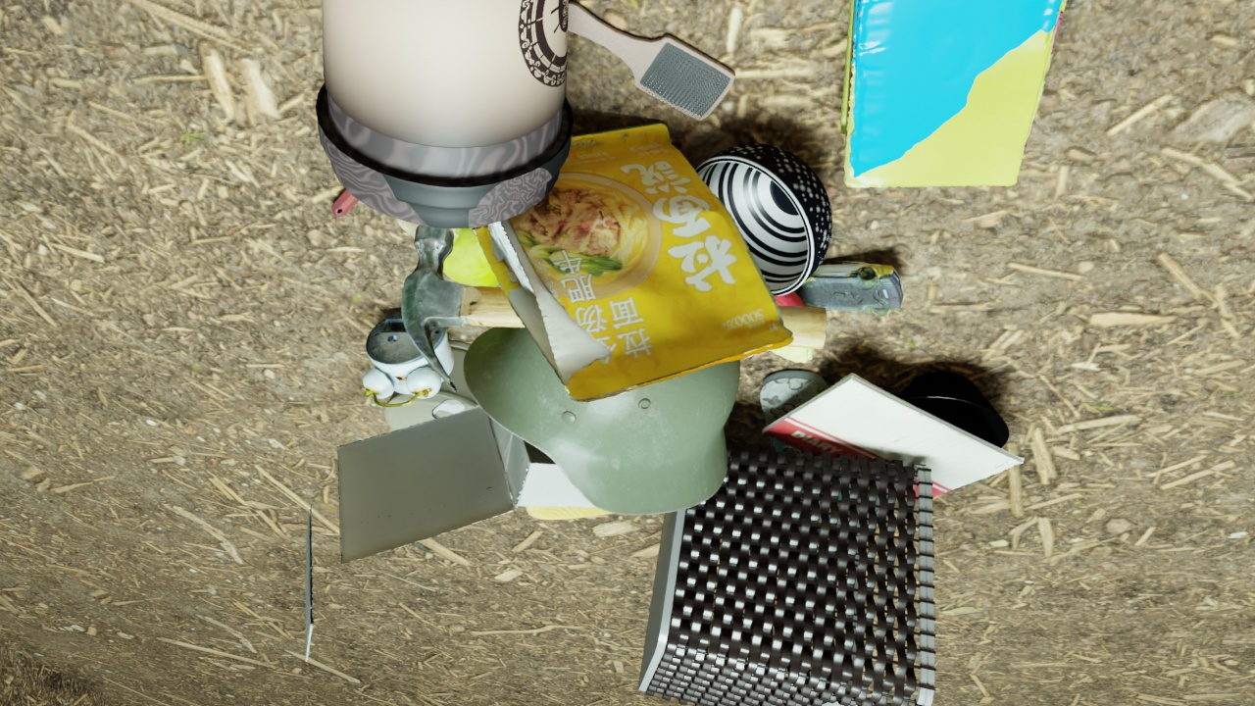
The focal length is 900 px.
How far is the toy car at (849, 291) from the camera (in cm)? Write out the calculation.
Edge pixels: (796, 291), (902, 299)
Physical size ≈ 9.4 cm
Size in the image = sqrt((902 - 796)^2 + (299 - 291)^2) = 106 px
Distance from the camera = focal length * physical size / size in the image = 900 * 9.4 / 106 = 79.8 cm
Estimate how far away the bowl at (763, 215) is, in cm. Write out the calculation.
Edge pixels: (722, 150), (803, 283)
Physical size ≈ 12.1 cm
Size in the image = sqrt((803 - 722)^2 + (283 - 150)^2) = 156 px
Distance from the camera = focal length * physical size / size in the image = 900 * 12.1 / 156 = 69.8 cm
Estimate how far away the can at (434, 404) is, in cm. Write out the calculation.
Edge pixels: (387, 424), (468, 345)
Physical size ≈ 12.6 cm
Size in the image = sqrt((468 - 387)^2 + (424 - 345)^2) = 113 px
Distance from the camera = focal length * physical size / size in the image = 900 * 12.6 / 113 = 100.4 cm
